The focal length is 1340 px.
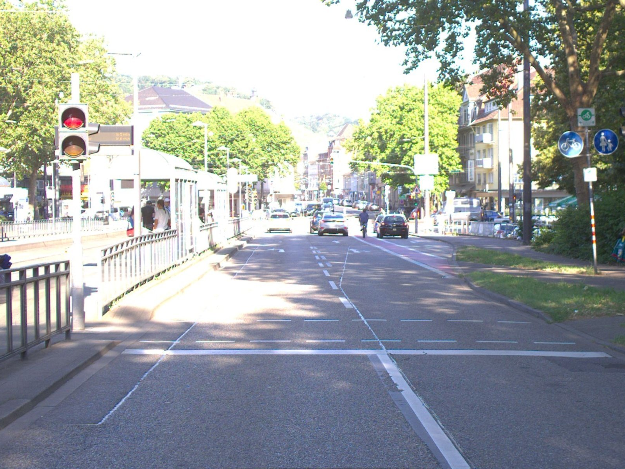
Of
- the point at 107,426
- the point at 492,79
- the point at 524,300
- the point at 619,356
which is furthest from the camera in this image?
the point at 492,79

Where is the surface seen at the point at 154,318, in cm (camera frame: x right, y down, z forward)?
(-239, 126, 2019)

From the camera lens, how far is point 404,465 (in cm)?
853

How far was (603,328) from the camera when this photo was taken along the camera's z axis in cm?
1885

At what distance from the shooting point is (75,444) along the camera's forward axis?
9352 millimetres

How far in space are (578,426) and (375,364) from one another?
14.2 ft

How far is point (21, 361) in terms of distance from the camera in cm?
1394

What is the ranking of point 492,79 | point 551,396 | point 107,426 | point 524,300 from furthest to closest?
1. point 492,79
2. point 524,300
3. point 551,396
4. point 107,426

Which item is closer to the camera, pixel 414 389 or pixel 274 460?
pixel 274 460

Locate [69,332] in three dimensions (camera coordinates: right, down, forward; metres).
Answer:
(-2.88, 1.16, 15.89)

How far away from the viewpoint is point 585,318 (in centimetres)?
2005

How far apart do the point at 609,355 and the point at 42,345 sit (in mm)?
6499

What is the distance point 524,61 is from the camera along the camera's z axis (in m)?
53.4

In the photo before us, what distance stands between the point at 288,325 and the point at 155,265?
23.2 ft

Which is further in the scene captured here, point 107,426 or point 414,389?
point 414,389

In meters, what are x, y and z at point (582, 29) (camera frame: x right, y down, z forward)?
(9.03, -6.83, 44.70)

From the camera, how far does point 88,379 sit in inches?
514

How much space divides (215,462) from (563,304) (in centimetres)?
1386

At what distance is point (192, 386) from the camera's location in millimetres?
12546

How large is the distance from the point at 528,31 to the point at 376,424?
42.1 meters

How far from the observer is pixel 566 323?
780 inches

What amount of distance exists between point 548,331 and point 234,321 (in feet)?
15.2
